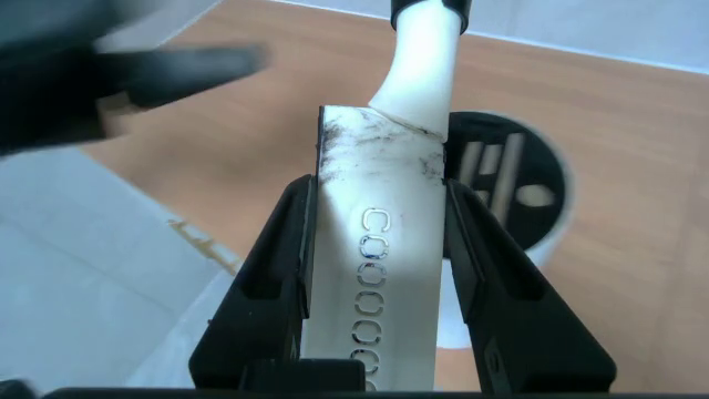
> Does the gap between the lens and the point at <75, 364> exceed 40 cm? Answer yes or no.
yes
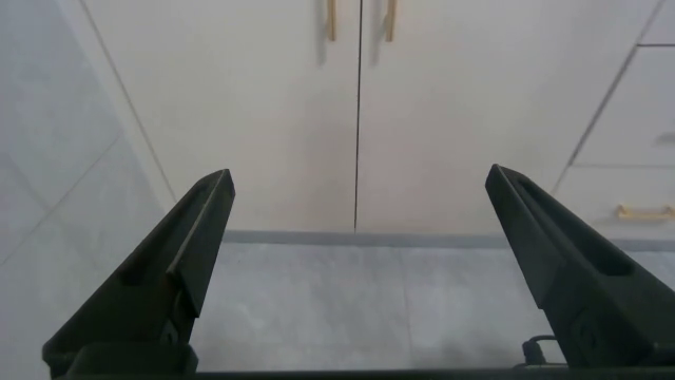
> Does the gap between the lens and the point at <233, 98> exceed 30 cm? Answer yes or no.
yes
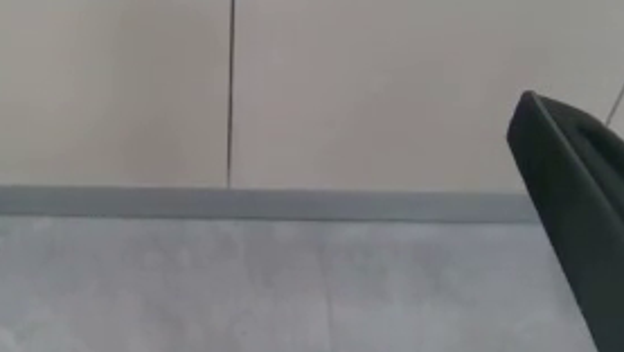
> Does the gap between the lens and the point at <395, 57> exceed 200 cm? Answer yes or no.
no
